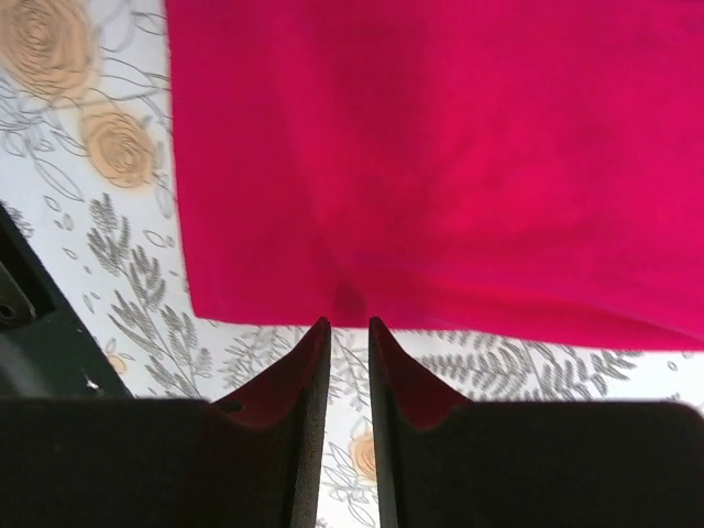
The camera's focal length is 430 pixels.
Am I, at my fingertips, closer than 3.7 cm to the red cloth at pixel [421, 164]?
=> no
